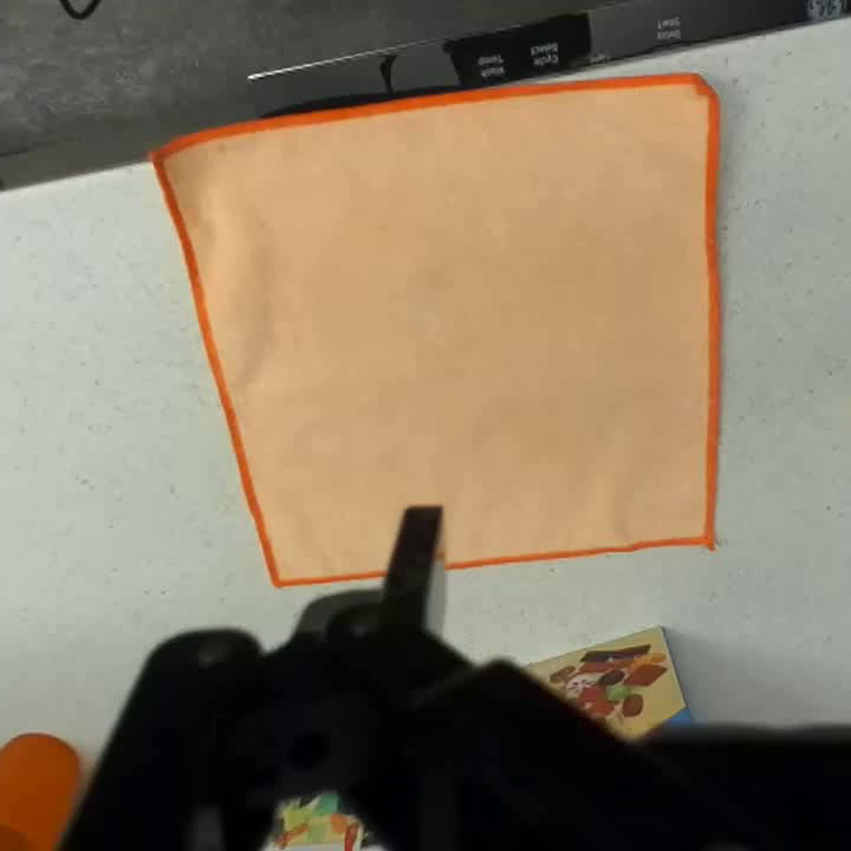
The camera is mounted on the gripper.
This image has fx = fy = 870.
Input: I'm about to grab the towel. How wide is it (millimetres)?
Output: 283
